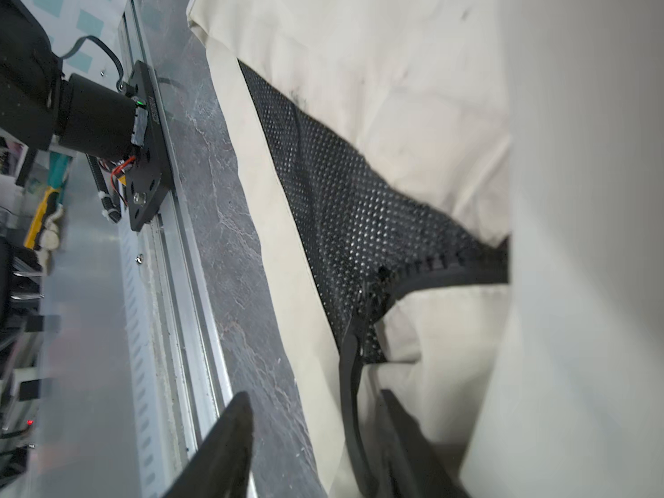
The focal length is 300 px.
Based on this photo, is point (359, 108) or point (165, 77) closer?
point (359, 108)

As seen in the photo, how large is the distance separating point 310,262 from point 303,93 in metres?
0.068

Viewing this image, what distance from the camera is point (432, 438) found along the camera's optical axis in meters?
0.090

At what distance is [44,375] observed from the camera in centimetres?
47.7

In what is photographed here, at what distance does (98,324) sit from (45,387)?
0.276 metres

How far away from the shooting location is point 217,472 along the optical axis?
65mm

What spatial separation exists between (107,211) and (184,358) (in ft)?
0.793

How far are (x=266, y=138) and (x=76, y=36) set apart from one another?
53.9 centimetres

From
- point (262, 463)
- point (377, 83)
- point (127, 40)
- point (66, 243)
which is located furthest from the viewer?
point (66, 243)

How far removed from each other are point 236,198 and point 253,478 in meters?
0.137

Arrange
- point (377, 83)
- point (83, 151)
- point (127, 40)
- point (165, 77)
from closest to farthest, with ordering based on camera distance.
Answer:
point (377, 83)
point (83, 151)
point (165, 77)
point (127, 40)

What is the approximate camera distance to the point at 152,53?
328 millimetres

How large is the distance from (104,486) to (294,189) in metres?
0.312

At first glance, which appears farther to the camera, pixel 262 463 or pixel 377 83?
pixel 262 463

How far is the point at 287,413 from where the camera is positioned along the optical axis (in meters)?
0.131

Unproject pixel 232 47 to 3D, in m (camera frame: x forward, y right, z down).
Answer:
(0.188, -0.065, -0.121)

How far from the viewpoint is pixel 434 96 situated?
0.080 m

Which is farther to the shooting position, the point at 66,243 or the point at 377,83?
the point at 66,243

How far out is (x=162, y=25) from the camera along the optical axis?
0.318m

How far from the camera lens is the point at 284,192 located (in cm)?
14.4

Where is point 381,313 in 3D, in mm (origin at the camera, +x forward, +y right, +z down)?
(104, 17, 21)

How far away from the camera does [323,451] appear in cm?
11.5

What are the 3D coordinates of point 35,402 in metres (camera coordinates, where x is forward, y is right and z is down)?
(0.490, -0.512, 0.248)
